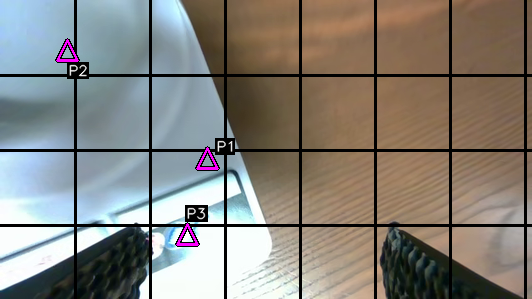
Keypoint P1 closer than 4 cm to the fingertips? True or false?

false

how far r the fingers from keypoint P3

7.0 cm

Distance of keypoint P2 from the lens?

12.0 cm

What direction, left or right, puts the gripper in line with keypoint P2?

left

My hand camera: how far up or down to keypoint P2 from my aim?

6.0 cm up

